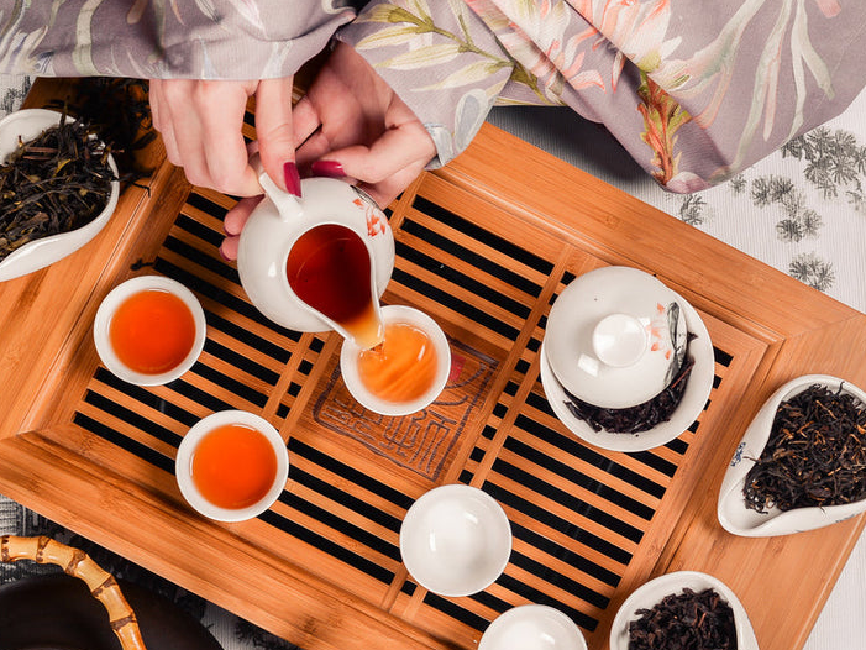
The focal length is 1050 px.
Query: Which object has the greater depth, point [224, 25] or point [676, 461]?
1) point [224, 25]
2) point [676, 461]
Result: 2
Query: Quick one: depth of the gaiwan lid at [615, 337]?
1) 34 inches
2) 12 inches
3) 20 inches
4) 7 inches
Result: 3
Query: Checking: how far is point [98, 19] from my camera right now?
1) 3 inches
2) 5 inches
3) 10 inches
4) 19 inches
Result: 4
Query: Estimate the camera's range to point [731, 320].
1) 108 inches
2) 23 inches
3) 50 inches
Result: 2
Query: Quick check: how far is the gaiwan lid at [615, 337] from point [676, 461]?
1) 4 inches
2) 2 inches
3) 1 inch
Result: 1
